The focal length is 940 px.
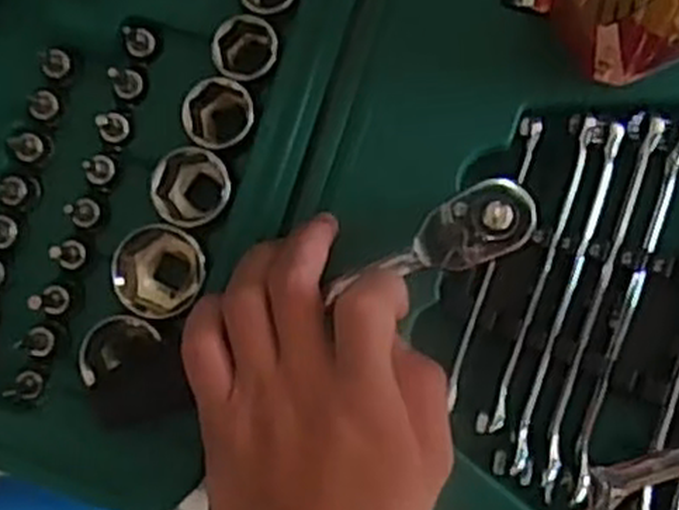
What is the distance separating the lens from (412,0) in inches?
15.94

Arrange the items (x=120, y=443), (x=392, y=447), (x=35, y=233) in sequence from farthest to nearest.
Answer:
(x=35, y=233) > (x=120, y=443) > (x=392, y=447)

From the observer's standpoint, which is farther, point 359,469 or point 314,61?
point 314,61

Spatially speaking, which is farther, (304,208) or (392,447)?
(304,208)

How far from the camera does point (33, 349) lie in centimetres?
42.7

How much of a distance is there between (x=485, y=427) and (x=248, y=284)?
0.127m

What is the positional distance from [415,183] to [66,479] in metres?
0.199

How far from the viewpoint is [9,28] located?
438mm

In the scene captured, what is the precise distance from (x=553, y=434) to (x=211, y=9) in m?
0.239

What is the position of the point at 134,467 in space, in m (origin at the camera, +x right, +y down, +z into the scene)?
(-0.088, 0.091, 0.404)

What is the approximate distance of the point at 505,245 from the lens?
374 millimetres

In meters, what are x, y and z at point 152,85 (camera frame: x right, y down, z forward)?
(-0.087, -0.079, 0.434)

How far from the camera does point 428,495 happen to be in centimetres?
37.8

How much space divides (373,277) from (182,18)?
158 millimetres

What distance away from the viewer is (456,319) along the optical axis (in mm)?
412

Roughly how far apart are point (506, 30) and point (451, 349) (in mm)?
139

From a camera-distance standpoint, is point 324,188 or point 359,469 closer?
point 359,469

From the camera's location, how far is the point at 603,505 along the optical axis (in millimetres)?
402

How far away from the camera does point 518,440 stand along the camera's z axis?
404 mm

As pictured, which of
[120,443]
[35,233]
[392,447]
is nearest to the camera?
[392,447]

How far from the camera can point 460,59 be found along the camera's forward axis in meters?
0.403

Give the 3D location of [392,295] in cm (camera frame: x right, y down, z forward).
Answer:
(2.0, 1.5, 35.5)

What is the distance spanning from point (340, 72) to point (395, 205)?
6.2cm
